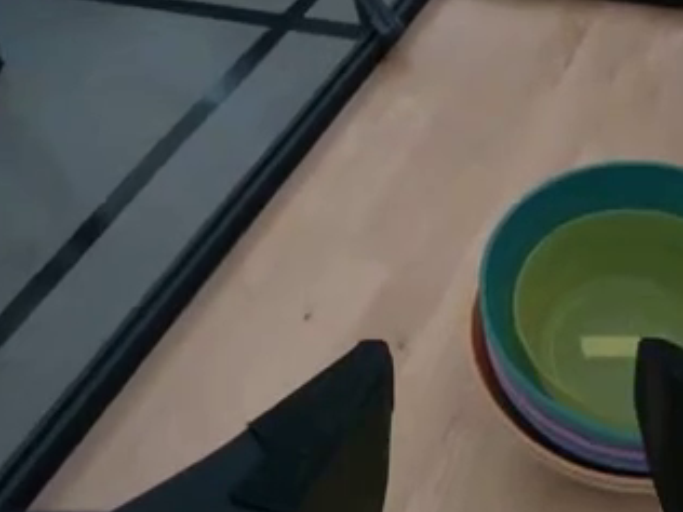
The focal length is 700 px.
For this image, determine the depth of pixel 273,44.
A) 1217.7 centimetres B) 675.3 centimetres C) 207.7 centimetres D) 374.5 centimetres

C

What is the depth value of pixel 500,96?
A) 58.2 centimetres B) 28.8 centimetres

A

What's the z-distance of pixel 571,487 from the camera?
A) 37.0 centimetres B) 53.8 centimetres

A

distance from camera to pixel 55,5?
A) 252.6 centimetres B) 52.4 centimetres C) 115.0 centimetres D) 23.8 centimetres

A

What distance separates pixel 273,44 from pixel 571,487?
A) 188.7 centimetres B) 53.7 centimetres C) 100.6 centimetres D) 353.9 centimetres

A

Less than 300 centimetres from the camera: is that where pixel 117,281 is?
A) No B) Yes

B

